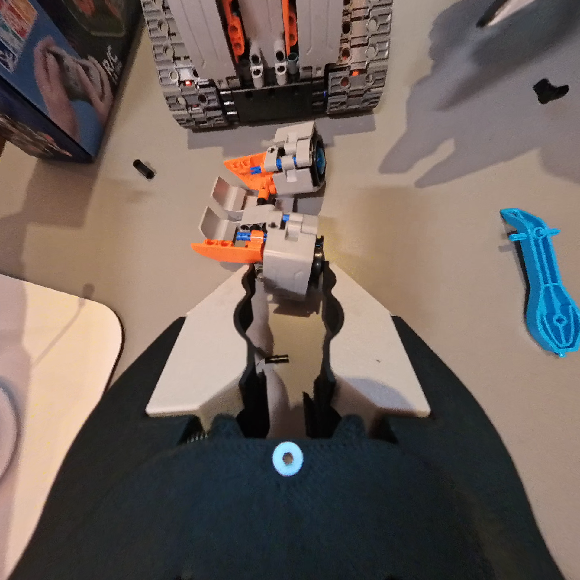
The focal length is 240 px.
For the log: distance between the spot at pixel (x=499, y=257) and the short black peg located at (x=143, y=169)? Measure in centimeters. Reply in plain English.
The 3D distance between the spot at pixel (x=499, y=257) and the short black peg located at (x=143, y=169) comes to 27.4 centimeters.
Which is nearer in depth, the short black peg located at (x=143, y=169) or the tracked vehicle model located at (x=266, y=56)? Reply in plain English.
Between the short black peg located at (x=143, y=169) and the tracked vehicle model located at (x=266, y=56), the one that comes first in depth is the tracked vehicle model.
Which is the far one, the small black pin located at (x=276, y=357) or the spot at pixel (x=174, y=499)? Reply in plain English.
As for the small black pin located at (x=276, y=357) and the spot at pixel (x=174, y=499), the farther away is the small black pin located at (x=276, y=357).
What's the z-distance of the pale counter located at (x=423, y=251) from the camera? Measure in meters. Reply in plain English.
In this image, the depth of the pale counter located at (x=423, y=251) is roughly 0.172 meters.
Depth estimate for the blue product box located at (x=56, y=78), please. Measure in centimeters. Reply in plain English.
Relative to the camera, the blue product box located at (x=56, y=78) sits at a depth of 17.3 centimeters.
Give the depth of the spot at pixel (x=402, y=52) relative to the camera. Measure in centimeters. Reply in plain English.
Seen from the camera, the spot at pixel (x=402, y=52) lies at a depth of 20.7 centimeters.
